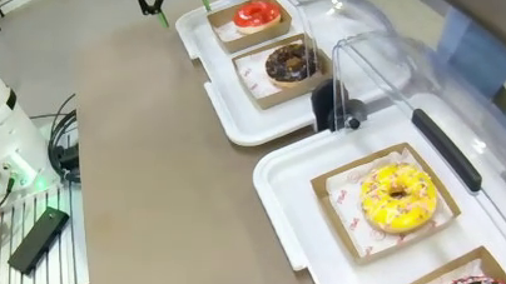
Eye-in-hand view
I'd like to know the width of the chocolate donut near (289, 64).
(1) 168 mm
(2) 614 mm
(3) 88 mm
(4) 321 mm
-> 3
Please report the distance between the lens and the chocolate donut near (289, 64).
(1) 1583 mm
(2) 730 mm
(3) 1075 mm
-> 2
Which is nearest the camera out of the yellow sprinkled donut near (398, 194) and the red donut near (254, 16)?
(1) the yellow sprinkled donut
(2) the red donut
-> 1
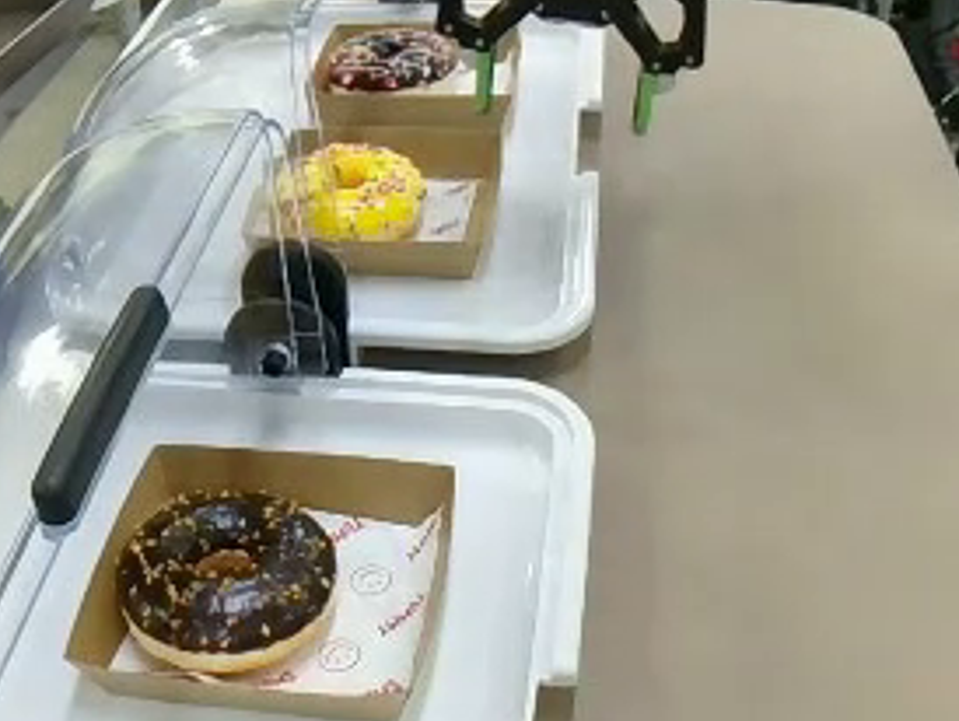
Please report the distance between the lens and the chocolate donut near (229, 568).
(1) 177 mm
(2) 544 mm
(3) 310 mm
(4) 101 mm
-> 2
